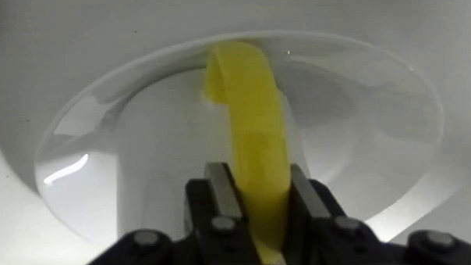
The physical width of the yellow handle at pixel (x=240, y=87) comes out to 1.5 centimetres.
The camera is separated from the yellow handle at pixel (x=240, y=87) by 17.3 centimetres.
